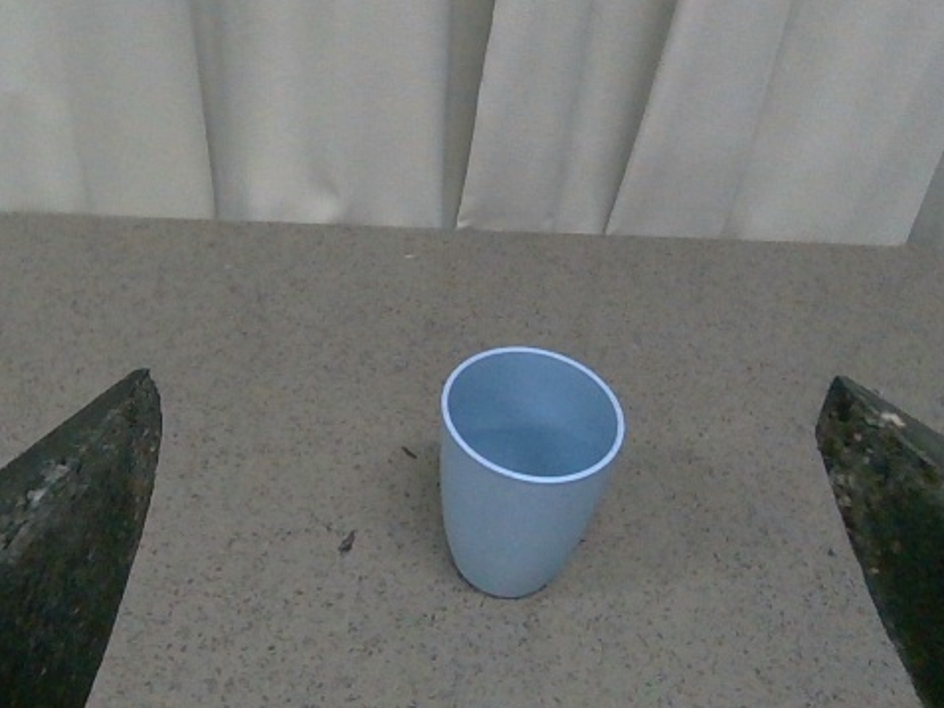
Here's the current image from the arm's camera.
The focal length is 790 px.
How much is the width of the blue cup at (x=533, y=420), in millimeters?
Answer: I'd estimate 72 millimeters.
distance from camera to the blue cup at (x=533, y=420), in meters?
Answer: Around 0.395 meters.
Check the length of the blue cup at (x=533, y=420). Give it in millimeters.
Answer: Best guess, 115 millimeters.
